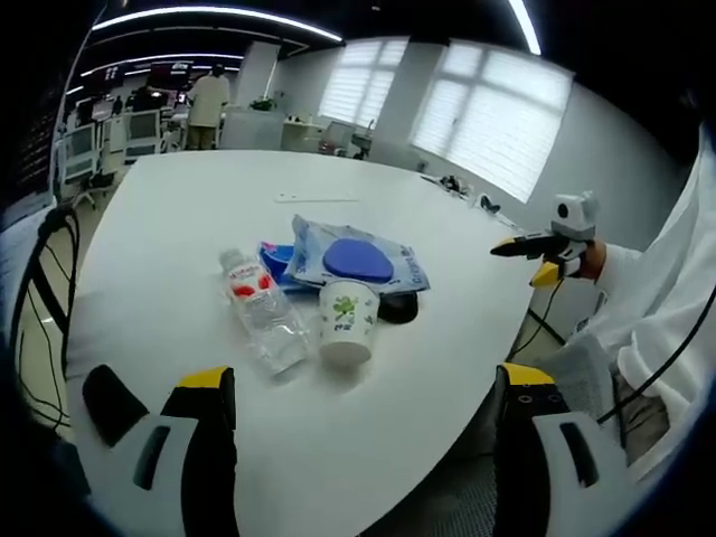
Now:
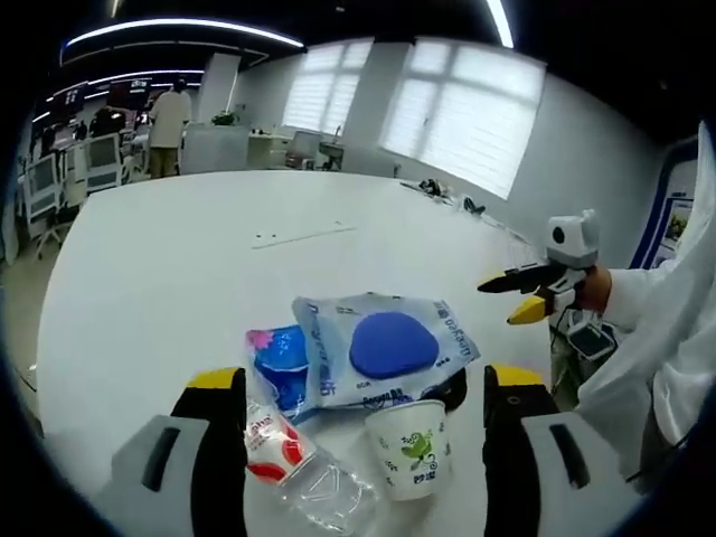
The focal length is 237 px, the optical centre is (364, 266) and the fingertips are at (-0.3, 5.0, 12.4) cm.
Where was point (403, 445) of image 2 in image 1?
[335, 303]
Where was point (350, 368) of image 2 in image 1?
[321, 264]
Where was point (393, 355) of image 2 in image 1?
[354, 264]
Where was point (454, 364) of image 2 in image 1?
[404, 285]
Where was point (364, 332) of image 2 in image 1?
[336, 246]
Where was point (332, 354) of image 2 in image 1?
[310, 253]
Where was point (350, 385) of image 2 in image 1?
[317, 272]
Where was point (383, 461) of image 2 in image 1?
[321, 317]
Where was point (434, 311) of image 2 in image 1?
[398, 250]
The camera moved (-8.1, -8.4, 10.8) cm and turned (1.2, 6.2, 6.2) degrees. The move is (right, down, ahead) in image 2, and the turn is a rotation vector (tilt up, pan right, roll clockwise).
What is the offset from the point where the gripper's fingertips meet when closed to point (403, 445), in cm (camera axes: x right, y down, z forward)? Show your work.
Same point in image 1: (335, 303)
Lens distortion: too large to triangulate
Depth by eye ≈ 13.6 cm
Right of the camera ≈ 2.8 cm
Down from the camera ≈ 13.3 cm
Offset = (right, down, depth) − fingertips = (2.8, 13.3, 13.6) − (-0.3, 5.0, 12.4) = (3.1, 8.3, 1.2) cm
Would the fingertips close on that exact spot? no
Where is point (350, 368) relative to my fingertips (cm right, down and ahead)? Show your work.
Same point in image 1: (321, 264)
Lens distortion: too large to triangulate
Depth by eye ≈ 20.7 cm
Right of the camera ≈ -1.3 cm
Down from the camera ≈ 9.6 cm
Offset = (right, down, depth) − fingertips = (-1.3, 9.6, 20.7) − (-0.3, 5.0, 12.4) = (-1.0, 4.6, 8.3) cm
Would the fingertips close on that exact spot? no
